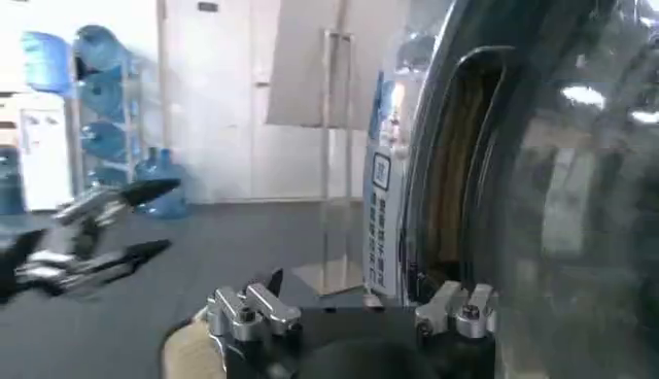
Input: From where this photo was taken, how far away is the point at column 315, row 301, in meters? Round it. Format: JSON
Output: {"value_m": 1.32}
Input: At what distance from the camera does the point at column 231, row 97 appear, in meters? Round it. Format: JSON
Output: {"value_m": 3.14}
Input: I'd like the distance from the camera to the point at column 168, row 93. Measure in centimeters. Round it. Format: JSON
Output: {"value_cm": 298}
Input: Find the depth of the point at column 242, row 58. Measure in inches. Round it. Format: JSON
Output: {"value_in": 122}
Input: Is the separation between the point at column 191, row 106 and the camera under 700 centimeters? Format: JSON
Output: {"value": true}
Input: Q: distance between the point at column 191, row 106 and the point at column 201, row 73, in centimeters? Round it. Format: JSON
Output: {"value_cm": 31}
